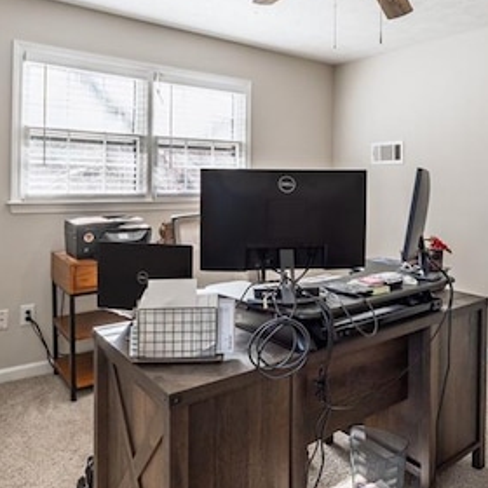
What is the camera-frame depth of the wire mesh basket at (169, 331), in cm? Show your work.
Edge pixels: (128, 336), (218, 332)
Actual span across the line of sight ≈ 25.0 cm
Apparent span = √((218 − 128)² + (336 − 332)²) = 90 px
Focal length ≈ 480 px
Distance = focal length × actual span / apparent span = 480 × 25.0 / 90 = 133.3 cm
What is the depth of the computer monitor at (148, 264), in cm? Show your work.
Edge pixels: (97, 276), (193, 276)
Actual span across the line of sight ≈ 31.1 cm
Apparent span = 193 − 97 = 96 px
Distance = focal length × actual span / apparent span = 480 × 31.1 / 96 = 155.5 cm
